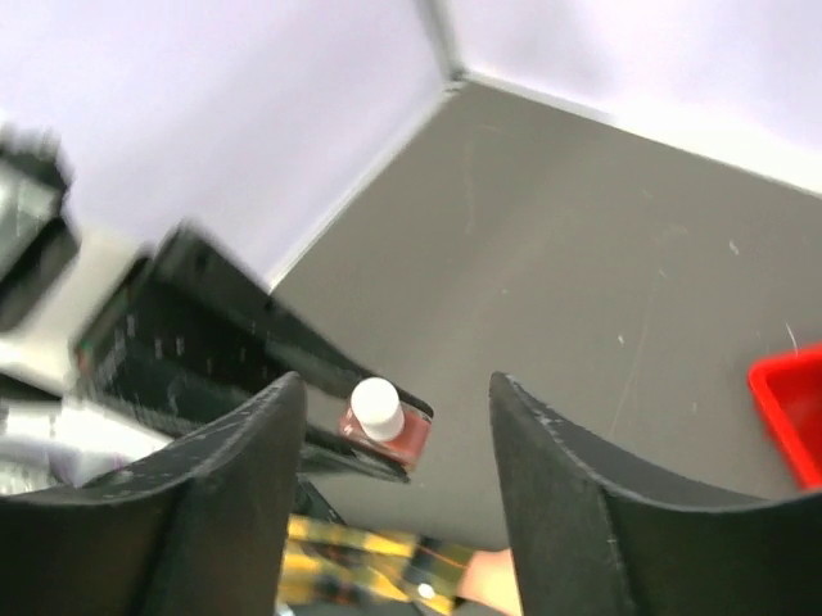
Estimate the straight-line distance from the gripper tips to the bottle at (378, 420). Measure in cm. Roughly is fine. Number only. 3
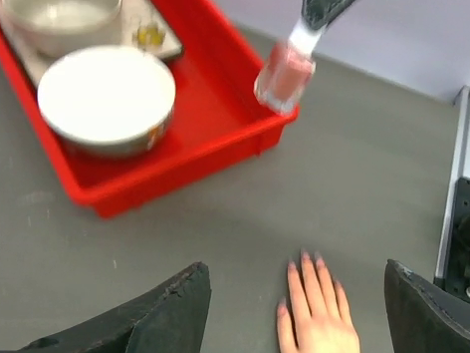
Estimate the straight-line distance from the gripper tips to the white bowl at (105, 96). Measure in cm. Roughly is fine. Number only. 45
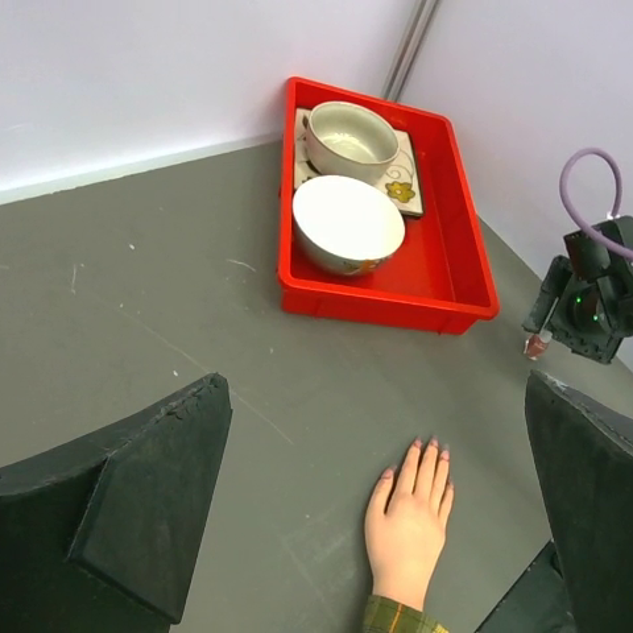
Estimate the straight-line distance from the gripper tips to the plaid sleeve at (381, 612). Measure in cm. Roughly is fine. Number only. 39
